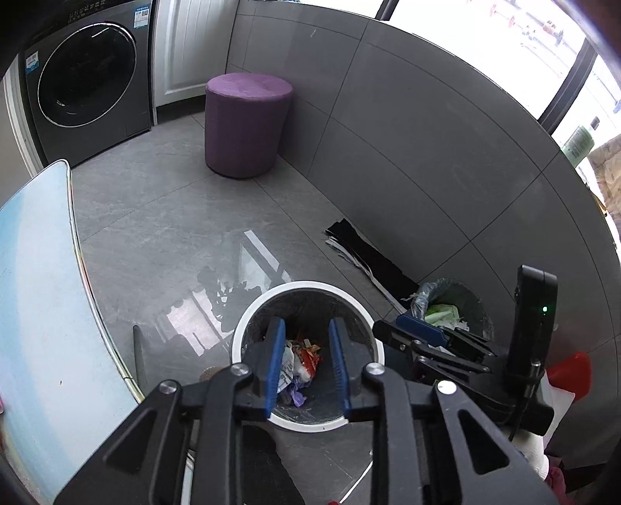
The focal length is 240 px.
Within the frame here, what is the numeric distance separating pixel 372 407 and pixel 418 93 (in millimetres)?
672

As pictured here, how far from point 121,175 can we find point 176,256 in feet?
1.679

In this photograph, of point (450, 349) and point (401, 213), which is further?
point (401, 213)

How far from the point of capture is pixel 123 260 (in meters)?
0.569

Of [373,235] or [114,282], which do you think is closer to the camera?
[114,282]

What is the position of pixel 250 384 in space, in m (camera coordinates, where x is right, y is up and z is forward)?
(-0.020, -0.044, 0.075)

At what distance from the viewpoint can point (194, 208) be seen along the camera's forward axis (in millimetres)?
730

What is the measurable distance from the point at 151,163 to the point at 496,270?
1.298 m

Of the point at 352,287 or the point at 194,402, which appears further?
the point at 352,287

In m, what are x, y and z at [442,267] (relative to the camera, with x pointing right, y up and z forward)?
(0.433, -0.020, 0.680)

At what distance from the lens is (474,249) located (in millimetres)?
564

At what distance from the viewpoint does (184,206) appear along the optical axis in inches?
28.44

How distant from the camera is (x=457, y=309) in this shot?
53.0 centimetres

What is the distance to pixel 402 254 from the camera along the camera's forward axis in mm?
783

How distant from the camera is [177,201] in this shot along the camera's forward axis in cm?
72.7

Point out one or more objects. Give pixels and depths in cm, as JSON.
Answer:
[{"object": "white-rimmed trash bin", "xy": [248, 323], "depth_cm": 34.1}]

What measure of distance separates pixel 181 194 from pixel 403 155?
744 mm

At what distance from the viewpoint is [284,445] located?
0.458m
